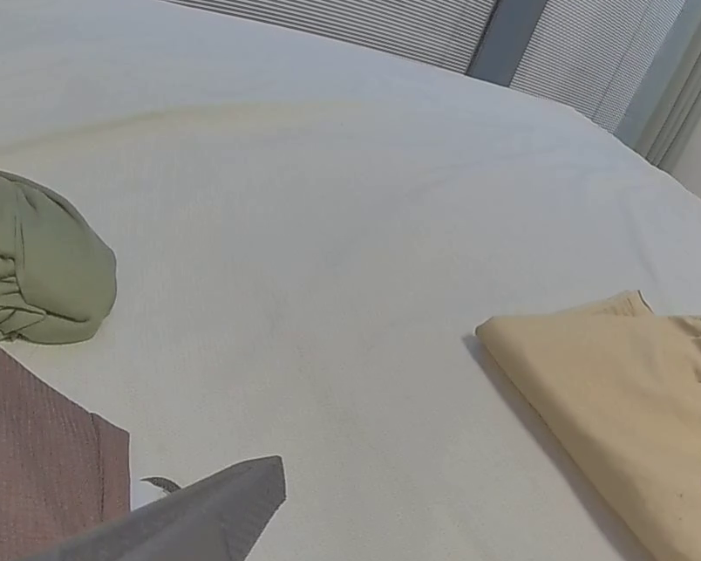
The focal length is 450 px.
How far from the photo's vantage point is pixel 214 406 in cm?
22.9

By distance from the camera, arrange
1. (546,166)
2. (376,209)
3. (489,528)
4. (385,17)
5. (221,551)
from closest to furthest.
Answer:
(221,551), (489,528), (376,209), (546,166), (385,17)

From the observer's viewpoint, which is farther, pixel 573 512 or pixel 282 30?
pixel 282 30

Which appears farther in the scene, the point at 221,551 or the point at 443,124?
the point at 443,124

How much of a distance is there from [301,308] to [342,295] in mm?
33

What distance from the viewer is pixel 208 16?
2.853 ft

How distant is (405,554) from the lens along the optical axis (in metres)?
0.189

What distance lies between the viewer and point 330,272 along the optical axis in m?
0.330

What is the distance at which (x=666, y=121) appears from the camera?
1.510 meters

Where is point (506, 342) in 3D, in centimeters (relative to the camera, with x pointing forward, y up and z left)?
(28.2, -4.2, -9.9)

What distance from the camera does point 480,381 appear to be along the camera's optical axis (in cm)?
28.3

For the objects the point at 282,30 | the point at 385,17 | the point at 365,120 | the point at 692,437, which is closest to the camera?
the point at 692,437

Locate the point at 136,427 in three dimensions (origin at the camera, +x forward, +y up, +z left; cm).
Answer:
(20.9, -6.8, 10.2)

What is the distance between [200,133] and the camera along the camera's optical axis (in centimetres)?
43.4

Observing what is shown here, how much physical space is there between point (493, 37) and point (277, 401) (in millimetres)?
1437

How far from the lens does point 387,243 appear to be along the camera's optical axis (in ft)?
1.235

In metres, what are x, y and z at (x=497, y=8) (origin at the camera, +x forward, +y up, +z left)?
(1.259, 0.887, -0.436)

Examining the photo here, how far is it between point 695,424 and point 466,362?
16.8cm

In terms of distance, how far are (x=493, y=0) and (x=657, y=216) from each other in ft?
3.302

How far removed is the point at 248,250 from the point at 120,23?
587 mm

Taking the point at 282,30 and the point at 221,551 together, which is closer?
the point at 221,551

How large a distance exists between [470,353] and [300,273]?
128 mm

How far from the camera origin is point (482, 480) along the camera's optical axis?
0.226 m
